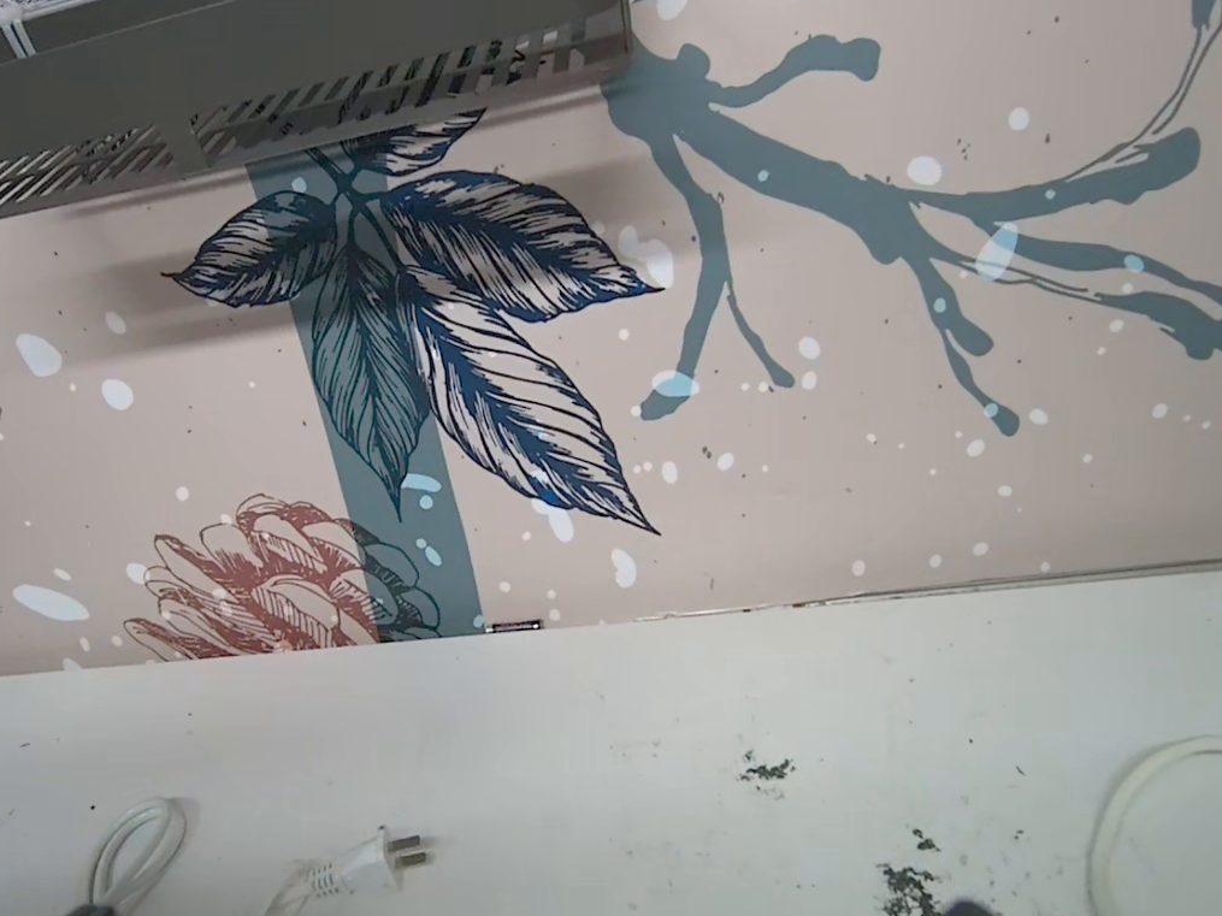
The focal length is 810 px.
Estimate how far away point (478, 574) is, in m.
0.62
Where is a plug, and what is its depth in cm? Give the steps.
Pixel: (375, 864)
Endpoints: (322, 896), (421, 840)
Size in the image = sqrt((421 - 322)^2 + (896 - 840)^2) = 114 px
True size: about 5.7 cm
Depth = focal length * true size / size in the image = 810 * 5.7 / 114 = 40.5 cm
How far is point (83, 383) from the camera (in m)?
0.60
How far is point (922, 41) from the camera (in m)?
0.45
